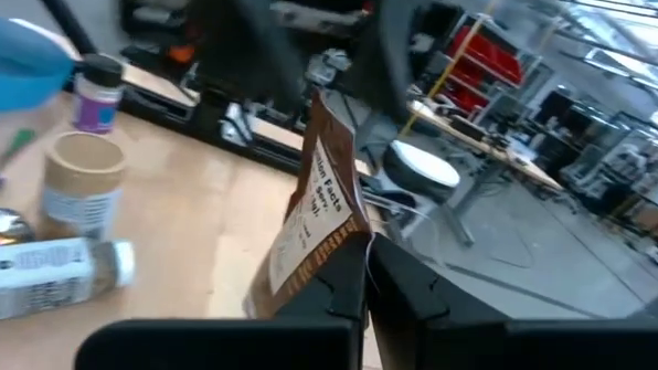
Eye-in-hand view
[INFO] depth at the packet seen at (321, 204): 0.4 feet
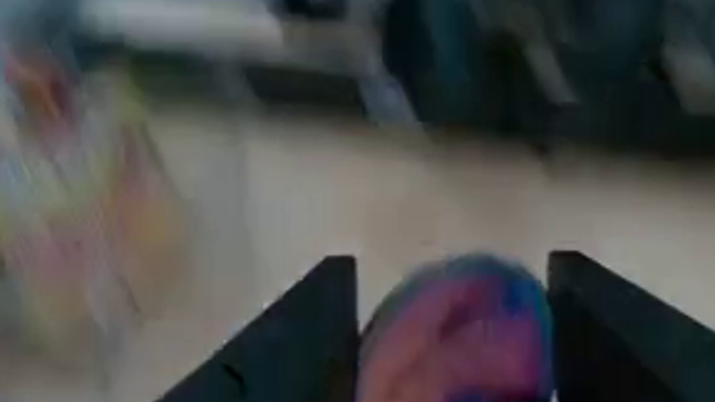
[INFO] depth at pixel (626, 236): 1.7 feet
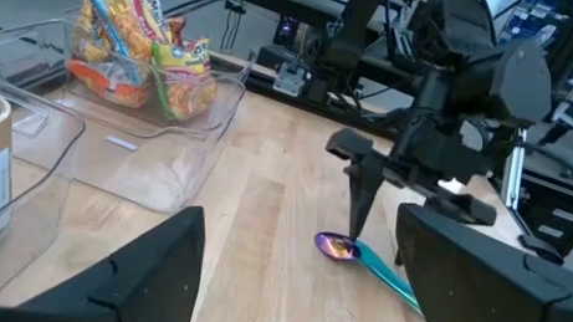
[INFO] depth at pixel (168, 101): 1.8 feet
